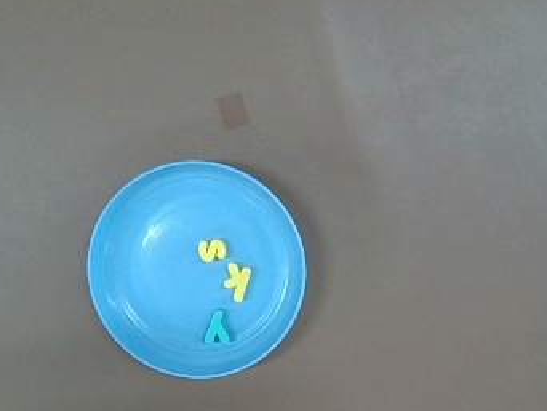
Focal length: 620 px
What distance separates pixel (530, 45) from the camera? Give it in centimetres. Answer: Around 56 centimeters
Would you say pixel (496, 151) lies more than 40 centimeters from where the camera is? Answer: Yes
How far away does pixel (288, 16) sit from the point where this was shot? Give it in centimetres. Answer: Around 57 centimeters
